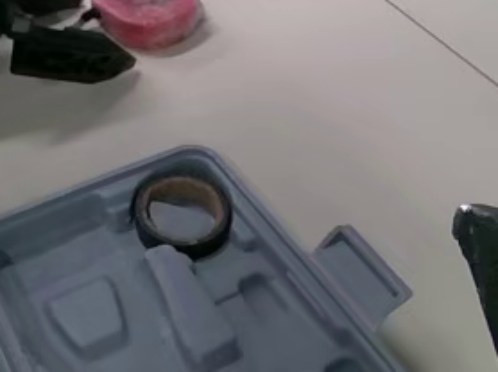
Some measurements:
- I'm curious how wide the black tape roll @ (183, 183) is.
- 0.045 m
